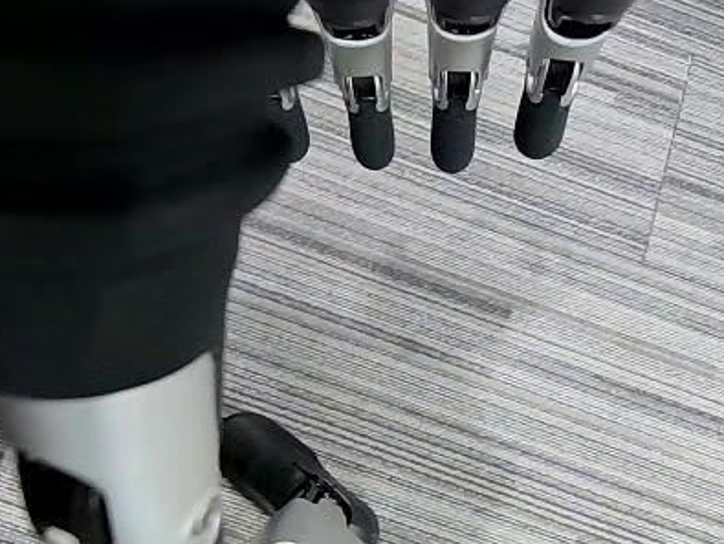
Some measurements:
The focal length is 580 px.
Camera-to-spot at column 464, row 489 range, in cm? Answer in JSON.
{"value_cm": 53.2}
What's the camera's distance to the spot at column 198, row 493, in cm? Answer in JSON.
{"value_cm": 7.7}
What is the range offset of the spot at column 261, row 261 behind the spot at column 261, row 151, in cm? Answer in JSON.
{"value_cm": 53.0}
Say how far the spot at column 671, row 290 is from the spot at column 261, row 151. Report lengths in cm. Answer in JSON.
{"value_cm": 63.4}
Depth to the spot at column 671, row 290, please. Report lengths in cm. Answer in JSON.
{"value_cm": 59.2}
Distance between the spot at column 198, row 493 and the spot at column 543, row 169 please
Report lengths in cm. Answer in JSON.
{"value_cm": 61.1}
If I drew a straight line from the spot at column 261, row 261 to the spot at column 464, row 489, how long would it be, in cm? Answer in JSON.
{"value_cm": 29.9}
Give me the range from the camera to the spot at column 398, row 239. Report lengths in cm. Answer in JSON.
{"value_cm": 60.1}
